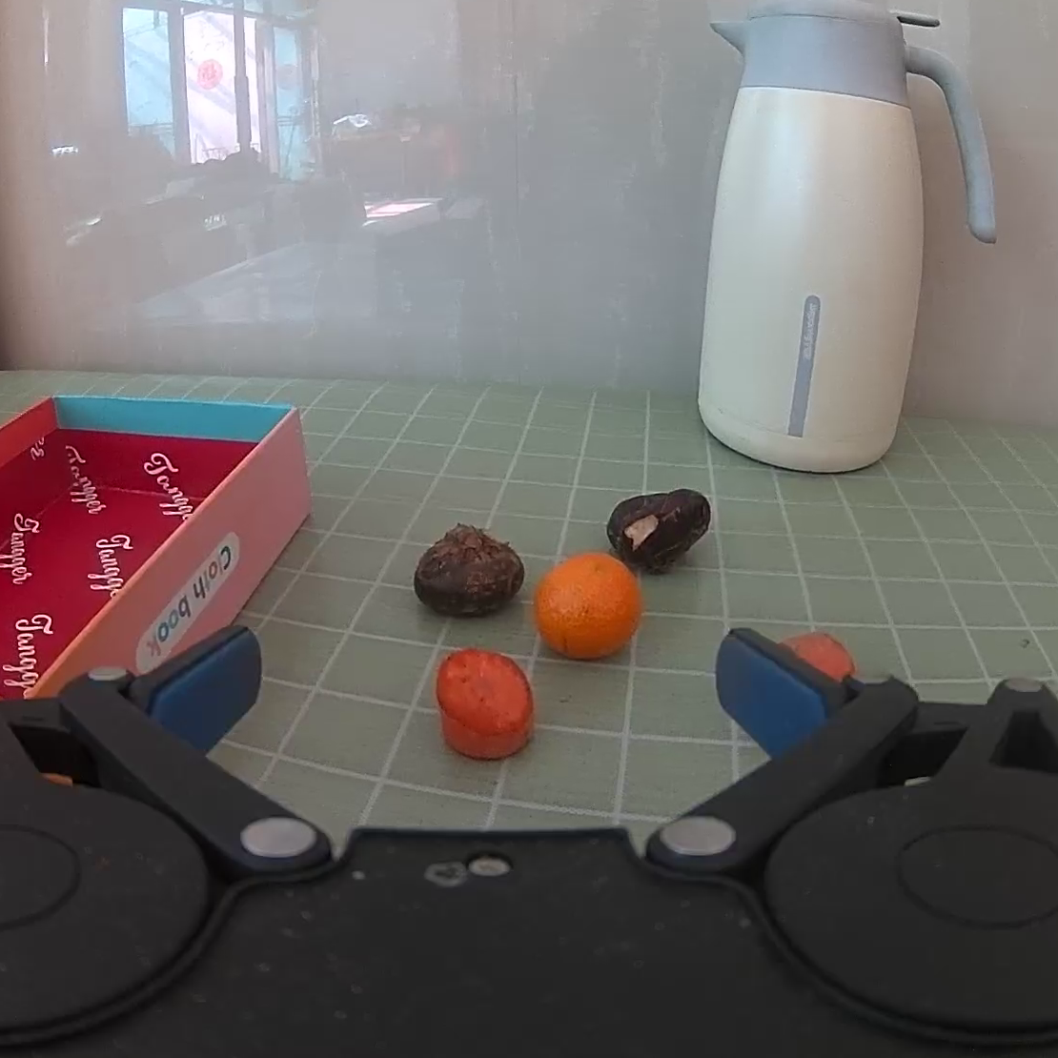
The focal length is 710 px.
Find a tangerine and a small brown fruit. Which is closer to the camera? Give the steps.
Tangerine: at (589, 603), depth ~ 23.1 cm
Small brown fruit: at (467, 574), depth ~ 25.9 cm
Compare the depths: 23.1 < 25.9
Answer: tangerine
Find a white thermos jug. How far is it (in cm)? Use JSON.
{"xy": [817, 213], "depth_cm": 30.6}
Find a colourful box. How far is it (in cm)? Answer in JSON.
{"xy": [107, 531], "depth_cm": 31.7}
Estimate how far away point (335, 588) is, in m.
0.285
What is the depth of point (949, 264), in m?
0.395
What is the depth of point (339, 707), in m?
0.225
